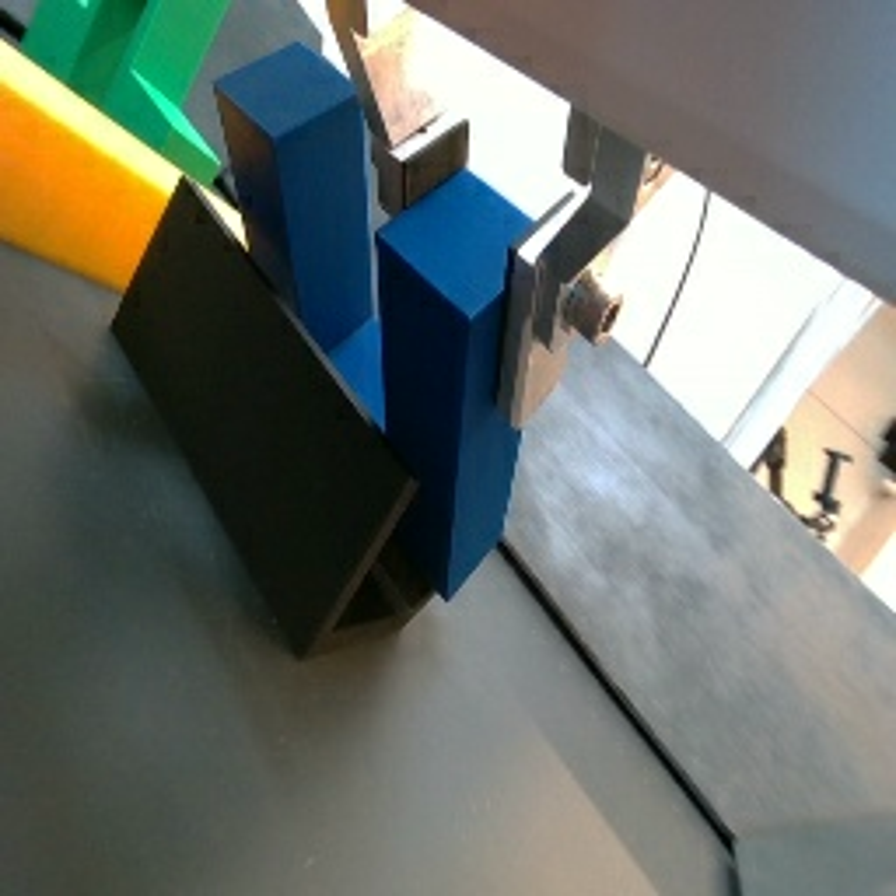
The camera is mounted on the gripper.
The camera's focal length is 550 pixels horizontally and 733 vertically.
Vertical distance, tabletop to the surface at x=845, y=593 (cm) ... 13.1
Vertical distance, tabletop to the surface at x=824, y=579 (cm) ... 12.8
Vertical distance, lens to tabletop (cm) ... 8.3
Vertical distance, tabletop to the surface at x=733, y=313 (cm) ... 23.2
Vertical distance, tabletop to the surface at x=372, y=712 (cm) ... 0.0
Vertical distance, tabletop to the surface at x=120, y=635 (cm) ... 0.0
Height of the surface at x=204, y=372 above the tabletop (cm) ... 2.0
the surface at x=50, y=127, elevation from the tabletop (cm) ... 3.3
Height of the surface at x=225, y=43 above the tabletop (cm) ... 8.3
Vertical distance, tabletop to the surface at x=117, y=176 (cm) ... 3.2
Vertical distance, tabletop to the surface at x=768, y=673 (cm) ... 6.7
